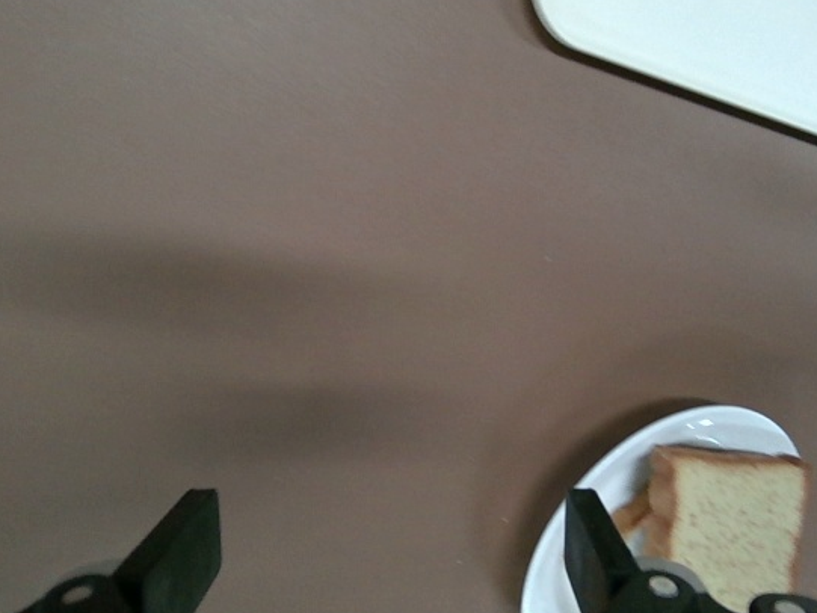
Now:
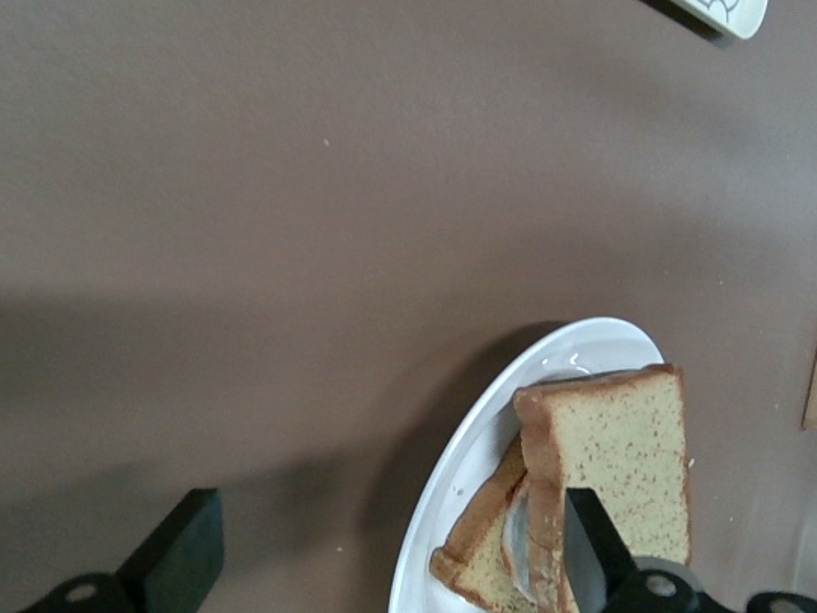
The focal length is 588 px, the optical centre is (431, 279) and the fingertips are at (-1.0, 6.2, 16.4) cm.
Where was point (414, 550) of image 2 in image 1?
[549, 547]
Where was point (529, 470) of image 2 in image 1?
[652, 507]
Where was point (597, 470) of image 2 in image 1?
[706, 522]
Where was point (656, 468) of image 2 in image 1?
[764, 538]
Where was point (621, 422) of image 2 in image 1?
[737, 492]
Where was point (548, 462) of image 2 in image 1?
[667, 505]
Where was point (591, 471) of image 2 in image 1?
[701, 521]
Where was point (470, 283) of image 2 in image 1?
[636, 359]
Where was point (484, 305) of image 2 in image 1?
[644, 377]
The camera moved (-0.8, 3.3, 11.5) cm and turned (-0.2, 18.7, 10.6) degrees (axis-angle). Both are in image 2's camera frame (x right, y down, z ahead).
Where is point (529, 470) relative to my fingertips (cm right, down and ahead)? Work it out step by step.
Same point in image 1: (652, 507)
Lens distortion: small
With the camera's turn undone = (652, 507) rotated by (0.2, -18.7, -10.6) degrees = (486, 464)
Shift in x = 486 - 529 = -43 px
Pixels from centre = 486 - 431 = 55 px
Depth = (focal length · move right - pixels from centre · move ahead) / shift = (588 · (-0.8) - 55 · 11.5) / (-43) = (-470.4 - 632.5) / (-43) = -1102.9 / (-43) = 25.6 cm
Right of the camera = (x - centre x) · depth / focal length = (529 - 431) · 25.6 / 588 = 4.3 cm
Down from the camera = (y - centre y) · depth / focal length = (470 - 279) · 25.6 / 588 = 8.3 cm
Offset = (right, down, depth) - fingertips = (4.3, 8.3, 25.6) - (-1.0, 6.2, 16.4) = (5.3, 2.1, 9.2) cm
Between the fingers? no
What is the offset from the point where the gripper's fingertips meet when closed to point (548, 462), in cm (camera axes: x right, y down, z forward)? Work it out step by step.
Same point in image 1: (667, 505)
Lens distortion: small
With the camera's turn undone = (667, 505) rotated by (0.2, -18.7, -10.6) degrees = (498, 458)
Shift in x = 498 - 548 = -50 px
Pixels from centre = 498 - 431 = 67 px
Depth = (focal length · move right - pixels from centre · move ahead) / shift = (588 · (-0.8) - 67 · 11.5) / (-50) = (-470.4 - 770.5) / (-50) = -1240.9 / (-50) = 24.8 cm
Right of the camera = (x - centre x) · depth / focal length = (548 - 431) · 24.8 / 588 = 4.9 cm
Down from the camera = (y - centre y) · depth / focal length = (462 - 279) · 24.8 / 588 = 7.7 cm
Offset = (right, down, depth) - fingertips = (4.9, 7.7, 24.8) - (-1.0, 6.2, 16.4) = (5.9, 1.5, 8.4) cm
Between the fingers? no
